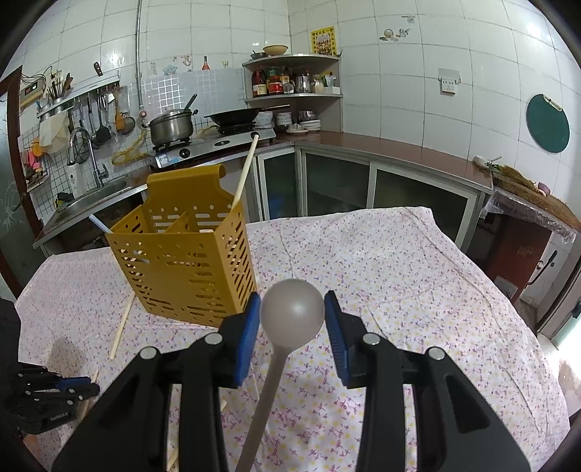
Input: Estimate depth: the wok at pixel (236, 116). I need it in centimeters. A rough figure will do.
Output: In camera coordinates, the wok at pixel (236, 116) has a depth of 114 centimeters.
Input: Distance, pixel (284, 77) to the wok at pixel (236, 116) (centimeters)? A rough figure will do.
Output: Pixel (284, 77) and the wok at pixel (236, 116) sit about 62 centimeters from each other.
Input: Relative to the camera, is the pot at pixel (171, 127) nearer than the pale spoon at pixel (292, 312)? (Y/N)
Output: N
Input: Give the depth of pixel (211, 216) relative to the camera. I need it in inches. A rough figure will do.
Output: Pixel (211, 216) appears at a camera distance of 10 inches.
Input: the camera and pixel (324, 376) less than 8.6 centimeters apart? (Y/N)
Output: N
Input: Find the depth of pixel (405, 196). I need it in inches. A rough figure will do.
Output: In camera coordinates, pixel (405, 196) has a depth of 37 inches.
